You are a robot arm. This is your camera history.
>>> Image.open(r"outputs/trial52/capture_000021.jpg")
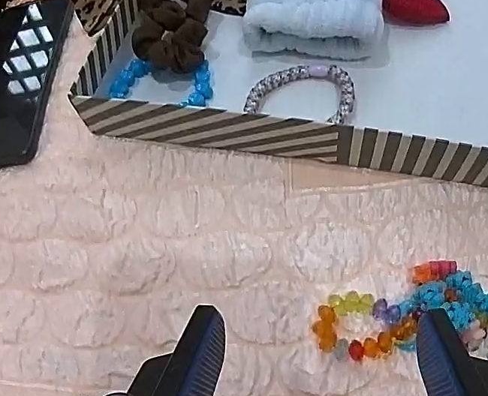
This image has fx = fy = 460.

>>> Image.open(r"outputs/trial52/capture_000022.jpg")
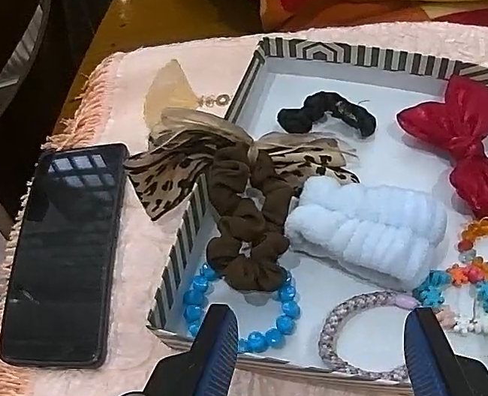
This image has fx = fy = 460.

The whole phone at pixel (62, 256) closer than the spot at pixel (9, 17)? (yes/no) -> yes
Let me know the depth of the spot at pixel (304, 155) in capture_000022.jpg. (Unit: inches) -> about 10.7 in
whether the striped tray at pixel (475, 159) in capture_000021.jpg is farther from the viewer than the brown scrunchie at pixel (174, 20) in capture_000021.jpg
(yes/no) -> no
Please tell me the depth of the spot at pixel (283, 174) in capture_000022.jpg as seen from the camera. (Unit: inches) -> about 11.0 in
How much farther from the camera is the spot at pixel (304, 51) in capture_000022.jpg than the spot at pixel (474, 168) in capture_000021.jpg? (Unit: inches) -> 4.9 in
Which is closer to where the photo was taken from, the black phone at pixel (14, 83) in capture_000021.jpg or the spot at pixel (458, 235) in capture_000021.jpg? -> the spot at pixel (458, 235) in capture_000021.jpg
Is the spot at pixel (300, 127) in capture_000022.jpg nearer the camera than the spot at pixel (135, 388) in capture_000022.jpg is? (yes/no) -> no
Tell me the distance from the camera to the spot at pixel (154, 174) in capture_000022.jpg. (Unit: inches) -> about 10.4 in
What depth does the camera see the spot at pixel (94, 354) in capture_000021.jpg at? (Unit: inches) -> about 8.1 in
